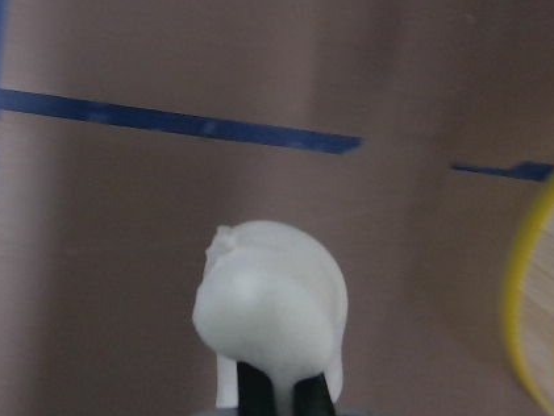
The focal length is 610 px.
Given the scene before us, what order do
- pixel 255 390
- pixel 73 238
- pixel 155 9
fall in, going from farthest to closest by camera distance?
pixel 73 238 → pixel 155 9 → pixel 255 390

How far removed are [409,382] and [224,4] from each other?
236mm

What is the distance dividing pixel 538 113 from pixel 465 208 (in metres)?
0.062

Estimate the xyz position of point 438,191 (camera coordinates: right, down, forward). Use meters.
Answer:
(0.085, -0.009, 0.331)

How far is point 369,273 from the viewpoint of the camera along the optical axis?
0.339m

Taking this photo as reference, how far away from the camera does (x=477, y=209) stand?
338mm

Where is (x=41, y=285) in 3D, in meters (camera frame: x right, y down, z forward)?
(-0.121, 0.040, 0.308)

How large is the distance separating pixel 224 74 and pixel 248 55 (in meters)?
0.014

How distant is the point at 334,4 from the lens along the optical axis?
0.290 m

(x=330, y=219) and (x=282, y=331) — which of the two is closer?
(x=282, y=331)

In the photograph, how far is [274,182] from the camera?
0.313 metres

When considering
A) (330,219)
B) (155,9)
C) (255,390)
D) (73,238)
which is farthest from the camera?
(330,219)

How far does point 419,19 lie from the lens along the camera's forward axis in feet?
0.983

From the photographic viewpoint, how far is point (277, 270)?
0.507ft

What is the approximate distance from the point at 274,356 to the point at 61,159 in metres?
0.186

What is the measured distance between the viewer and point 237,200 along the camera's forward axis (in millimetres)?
312

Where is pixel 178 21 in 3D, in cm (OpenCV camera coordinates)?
(-4.6, -8.8, 28.0)

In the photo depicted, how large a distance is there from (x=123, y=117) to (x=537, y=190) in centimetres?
22.4

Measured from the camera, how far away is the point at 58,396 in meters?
0.329

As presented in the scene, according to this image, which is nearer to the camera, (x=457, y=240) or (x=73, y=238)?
(x=73, y=238)

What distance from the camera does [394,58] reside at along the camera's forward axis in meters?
0.304

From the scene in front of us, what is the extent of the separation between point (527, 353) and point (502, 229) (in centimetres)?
6.9
